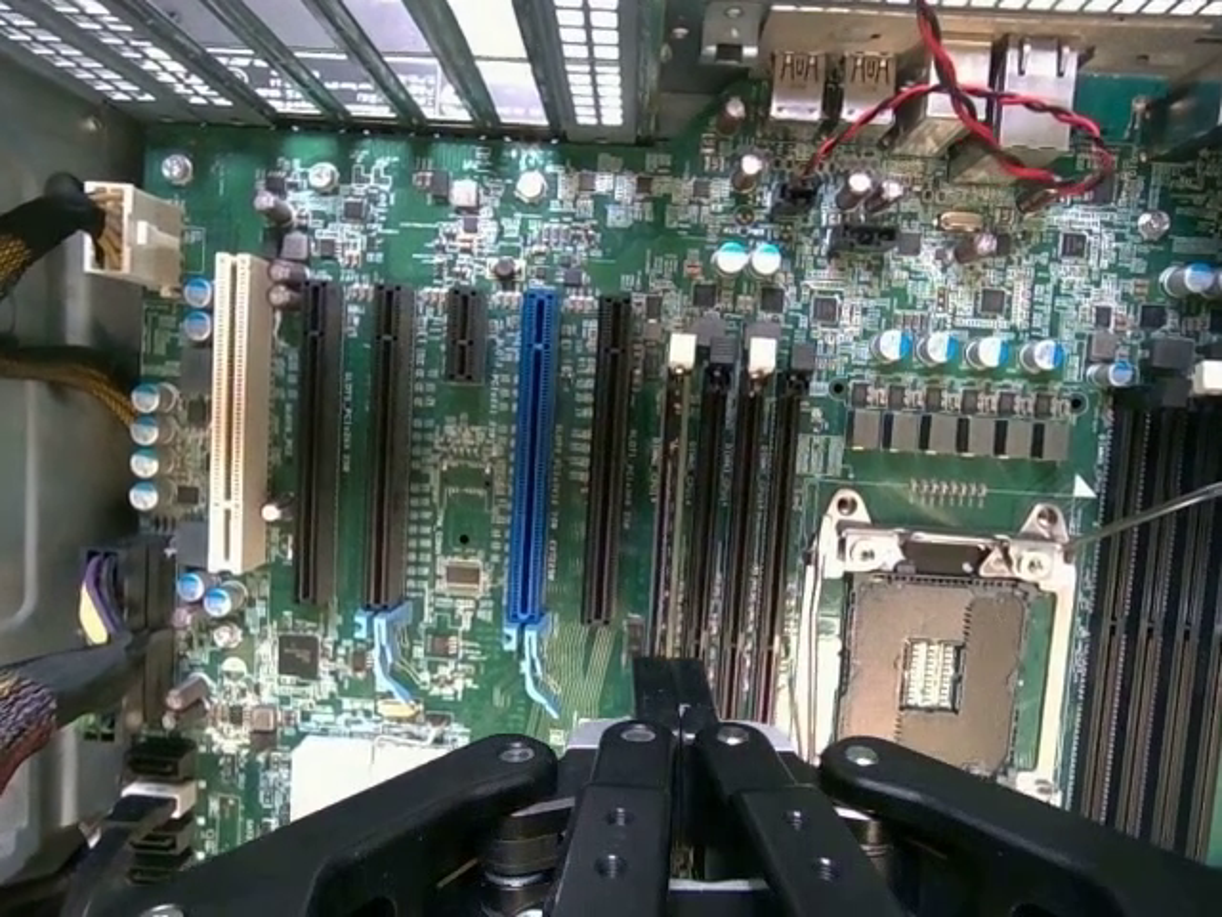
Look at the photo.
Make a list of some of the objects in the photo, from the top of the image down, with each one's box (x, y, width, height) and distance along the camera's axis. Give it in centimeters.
- cylindrical capacitor: [731, 153, 35, 40]; 19.4 cm
- cylindrical capacitor: [834, 172, 40, 40]; 19.4 cm
- cylindrical capacitor: [252, 191, 44, 34]; 19.9 cm
- cylindrical capacitor: [712, 243, 38, 34]; 20.0 cm
- cylindrical capacitor: [750, 243, 33, 38]; 19.9 cm
- white PCI slot: [208, 252, 65, 321]; 19.8 cm
- cylindrical capacitor: [1159, 262, 57, 36]; 19.7 cm
- black expansion slot: [294, 283, 52, 321]; 20.9 cm
- black expansion slot: [363, 285, 51, 323]; 20.4 cm
- black expansion slot: [445, 287, 44, 97]; 20.3 cm
- black expansion slot: [582, 294, 50, 331]; 20.3 cm
- cylindrical capacitor: [871, 329, 40, 34]; 20.1 cm
- cylindrical capacitor: [915, 332, 44, 35]; 20.0 cm
- cylindrical capacitor: [964, 336, 44, 35]; 19.9 cm
- cylindrical capacitor: [1018, 340, 46, 34]; 19.9 cm
- cylindrical capacitor: [1086, 361, 50, 29]; 19.9 cm
- black expansion slot: [750, 371, 60, 351]; 19.8 cm
- cylindrical capacitor: [130, 382, 49, 33]; 20.6 cm
- cylindrical capacitor: [202, 581, 46, 36]; 21.0 cm
- cylindrical capacitor: [164, 672, 48, 39]; 21.3 cm

